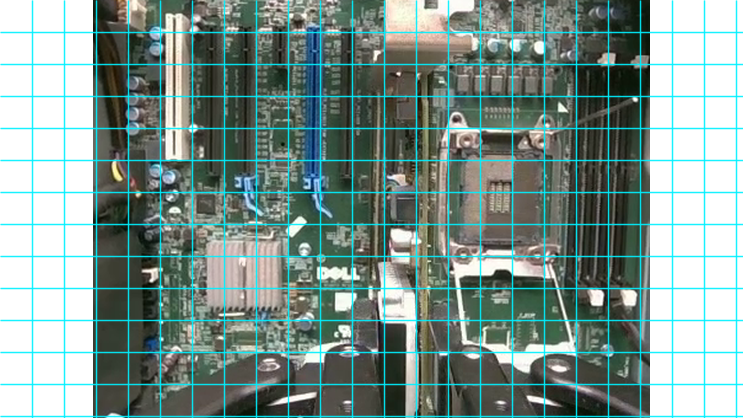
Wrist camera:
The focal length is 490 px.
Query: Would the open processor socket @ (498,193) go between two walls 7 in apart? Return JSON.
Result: {"result": true}
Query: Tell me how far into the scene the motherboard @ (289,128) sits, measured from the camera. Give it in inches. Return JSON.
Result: {"result_in": 11.7}
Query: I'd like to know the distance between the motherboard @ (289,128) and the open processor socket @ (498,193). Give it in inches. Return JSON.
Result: {"result_in": 5.3}
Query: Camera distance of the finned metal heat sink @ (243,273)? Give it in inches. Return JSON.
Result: {"result_in": 11.6}
